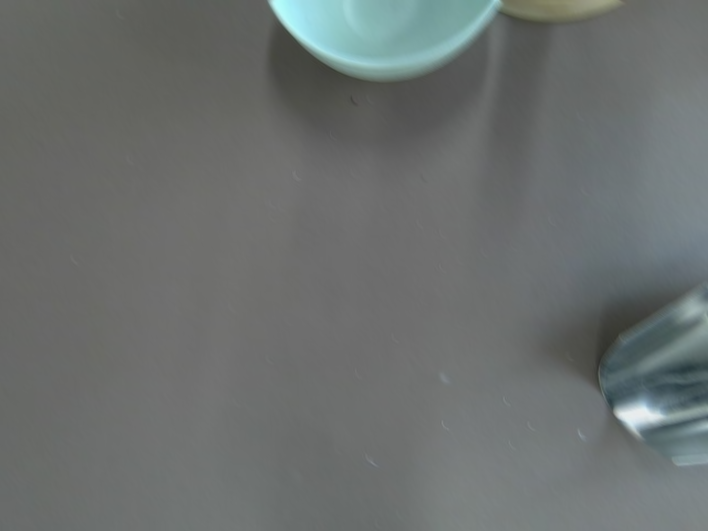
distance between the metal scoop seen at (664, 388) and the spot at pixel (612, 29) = 21 centimeters
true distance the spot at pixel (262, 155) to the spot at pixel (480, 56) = 15 centimeters
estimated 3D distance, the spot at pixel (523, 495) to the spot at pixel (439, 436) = 6 centimeters
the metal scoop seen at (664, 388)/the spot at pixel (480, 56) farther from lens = the spot at pixel (480, 56)
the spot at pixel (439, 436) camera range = 29 centimeters
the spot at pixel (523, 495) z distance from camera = 28 centimeters
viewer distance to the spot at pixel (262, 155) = 32 centimeters
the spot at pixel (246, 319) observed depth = 31 centimeters
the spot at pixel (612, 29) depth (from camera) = 30 centimeters
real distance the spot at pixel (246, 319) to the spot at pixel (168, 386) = 6 centimeters
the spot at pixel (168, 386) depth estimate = 31 centimeters
